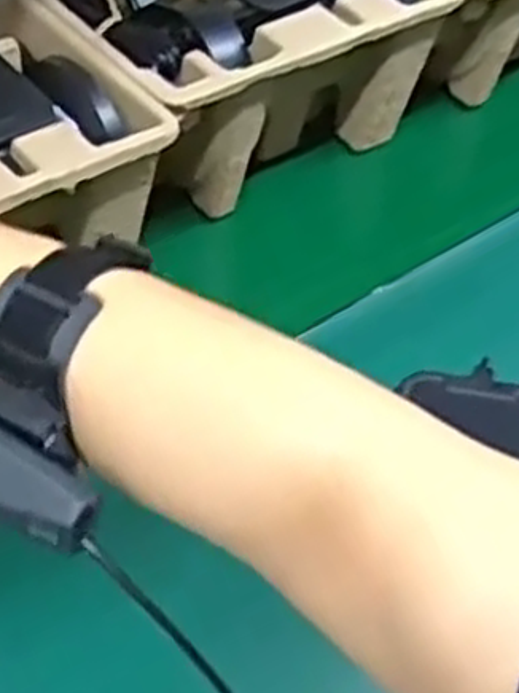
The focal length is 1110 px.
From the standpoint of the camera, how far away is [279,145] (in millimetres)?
704

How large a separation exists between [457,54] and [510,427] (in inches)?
11.86

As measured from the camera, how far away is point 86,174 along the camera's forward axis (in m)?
0.516

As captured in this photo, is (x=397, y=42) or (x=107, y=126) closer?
(x=107, y=126)

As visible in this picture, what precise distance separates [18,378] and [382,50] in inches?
16.08

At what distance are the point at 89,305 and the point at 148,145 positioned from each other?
0.658ft

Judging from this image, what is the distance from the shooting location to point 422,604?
288mm

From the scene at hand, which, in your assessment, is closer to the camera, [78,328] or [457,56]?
[78,328]

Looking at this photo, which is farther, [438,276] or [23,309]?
[438,276]

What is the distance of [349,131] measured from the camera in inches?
29.00

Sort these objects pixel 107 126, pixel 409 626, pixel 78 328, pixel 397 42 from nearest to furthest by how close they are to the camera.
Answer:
pixel 409 626, pixel 78 328, pixel 107 126, pixel 397 42

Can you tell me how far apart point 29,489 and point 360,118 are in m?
0.437

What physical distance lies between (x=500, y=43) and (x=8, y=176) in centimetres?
39.3

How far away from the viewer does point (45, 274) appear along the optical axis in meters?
0.370

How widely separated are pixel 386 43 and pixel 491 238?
17.7 cm

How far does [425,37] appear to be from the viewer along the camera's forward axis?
2.278 ft

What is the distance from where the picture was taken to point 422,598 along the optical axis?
28.9 centimetres

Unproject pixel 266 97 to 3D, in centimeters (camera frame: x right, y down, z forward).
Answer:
(0.3, -13.6, 62.6)

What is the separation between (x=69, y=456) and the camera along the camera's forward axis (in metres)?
0.373

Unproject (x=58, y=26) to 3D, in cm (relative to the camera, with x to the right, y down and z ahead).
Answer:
(-10.7, -17.0, 59.5)

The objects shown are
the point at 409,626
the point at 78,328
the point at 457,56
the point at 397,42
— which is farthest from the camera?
the point at 457,56

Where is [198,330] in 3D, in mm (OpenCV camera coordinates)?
(-19, -5, 344)

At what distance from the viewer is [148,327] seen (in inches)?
13.57
